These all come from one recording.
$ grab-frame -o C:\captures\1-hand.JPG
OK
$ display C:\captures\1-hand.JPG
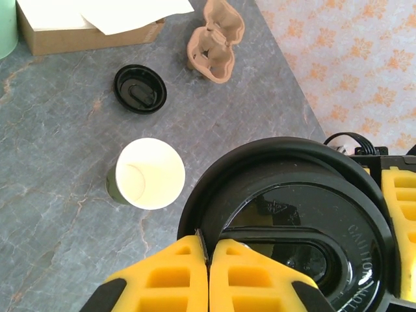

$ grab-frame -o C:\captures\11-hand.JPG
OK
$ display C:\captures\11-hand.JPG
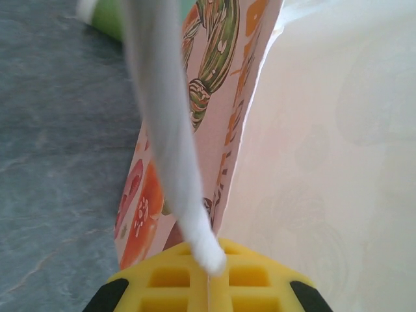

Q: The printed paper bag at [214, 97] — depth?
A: Around 111 mm
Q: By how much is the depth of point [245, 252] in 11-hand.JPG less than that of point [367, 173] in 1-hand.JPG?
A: 22 mm
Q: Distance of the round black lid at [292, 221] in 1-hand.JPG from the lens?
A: Around 95 mm
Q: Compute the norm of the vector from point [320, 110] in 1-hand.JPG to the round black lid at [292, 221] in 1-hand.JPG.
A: Around 804 mm
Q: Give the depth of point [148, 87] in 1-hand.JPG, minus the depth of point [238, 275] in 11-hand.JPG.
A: 385 mm
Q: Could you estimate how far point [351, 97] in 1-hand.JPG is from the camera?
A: Around 729 mm
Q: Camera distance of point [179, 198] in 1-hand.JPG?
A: Around 447 mm
